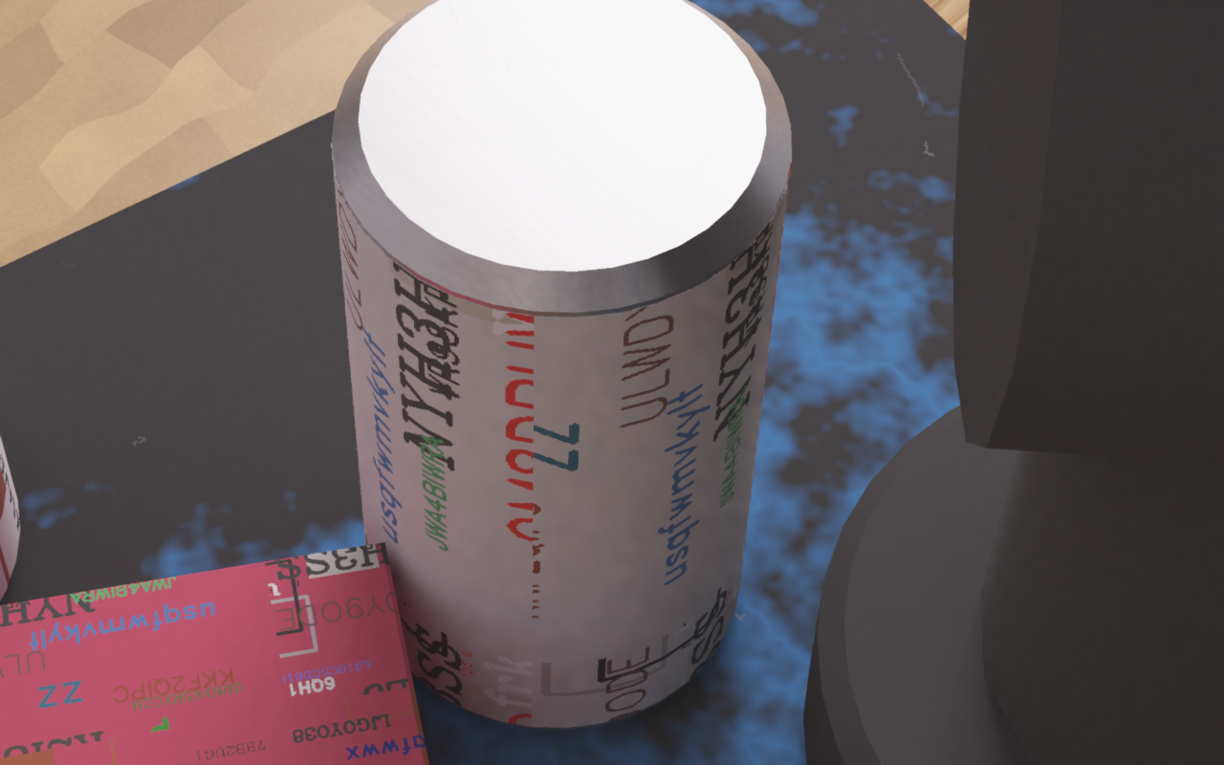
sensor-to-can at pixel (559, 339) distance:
362 millimeters
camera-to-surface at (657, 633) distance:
432 millimeters
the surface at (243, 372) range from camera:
497 millimeters
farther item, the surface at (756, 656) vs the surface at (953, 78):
The surface at (953, 78)
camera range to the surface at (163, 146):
532 millimeters
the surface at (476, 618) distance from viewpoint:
424 millimeters
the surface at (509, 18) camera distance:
385 millimeters
